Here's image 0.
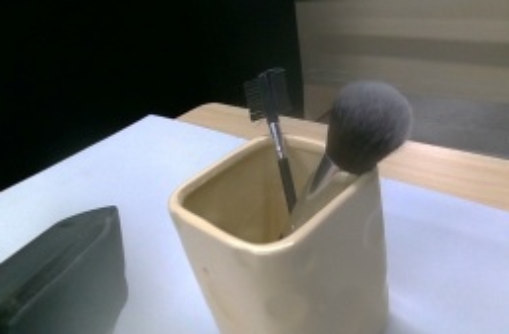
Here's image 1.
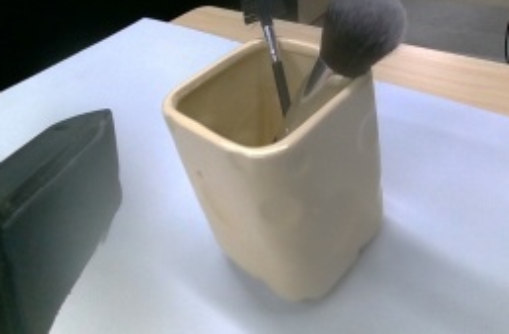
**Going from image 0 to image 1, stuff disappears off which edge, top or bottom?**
Top

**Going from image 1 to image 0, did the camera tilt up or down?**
Up

